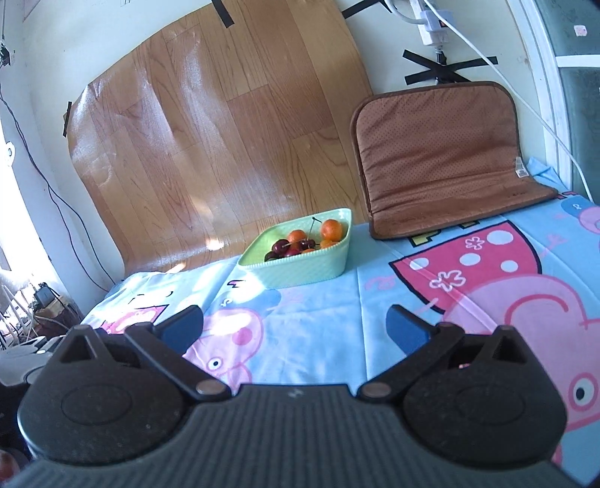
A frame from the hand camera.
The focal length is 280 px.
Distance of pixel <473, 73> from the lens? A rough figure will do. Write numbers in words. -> forty-one centimetres
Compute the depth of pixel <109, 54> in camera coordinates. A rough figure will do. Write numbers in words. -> forty-seven centimetres
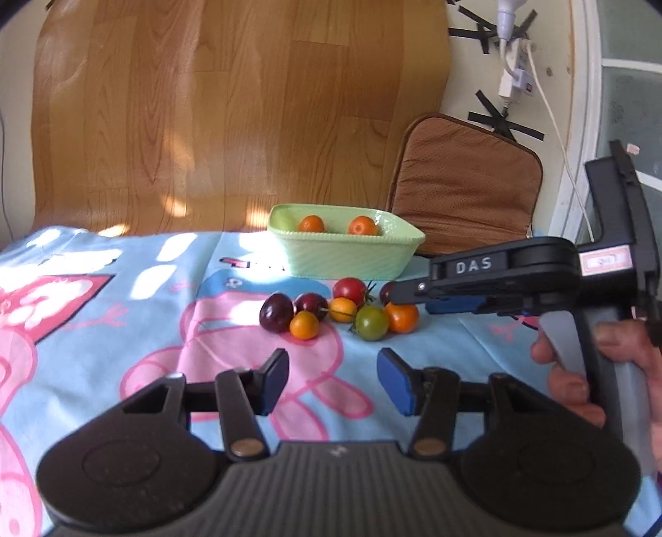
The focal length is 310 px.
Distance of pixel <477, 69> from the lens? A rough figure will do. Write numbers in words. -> forty-five centimetres
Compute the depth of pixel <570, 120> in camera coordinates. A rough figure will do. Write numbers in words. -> fifty-three centimetres
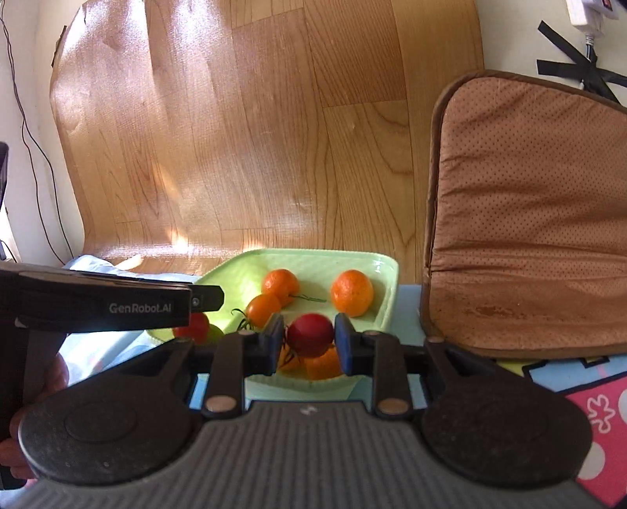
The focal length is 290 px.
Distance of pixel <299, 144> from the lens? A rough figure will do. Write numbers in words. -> thirty-two centimetres
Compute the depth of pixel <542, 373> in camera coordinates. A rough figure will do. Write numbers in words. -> fifteen centimetres
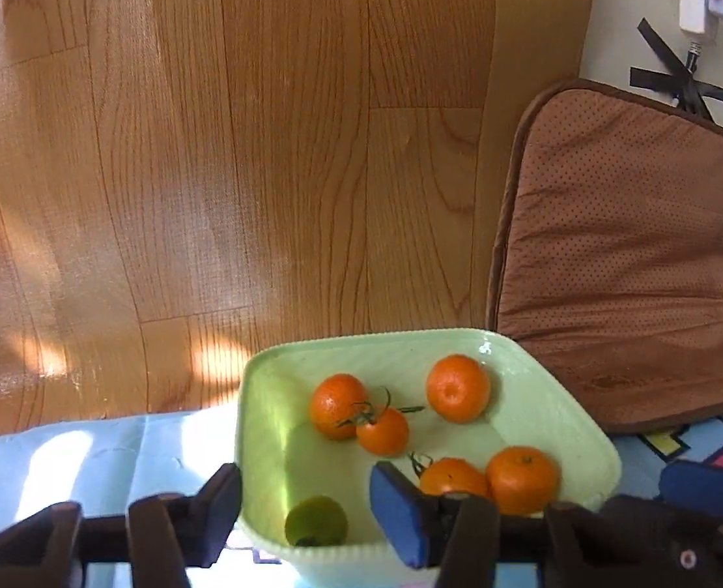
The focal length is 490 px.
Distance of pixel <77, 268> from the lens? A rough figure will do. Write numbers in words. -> thirty-one centimetres
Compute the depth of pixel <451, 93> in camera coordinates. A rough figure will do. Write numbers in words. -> thirty-two centimetres
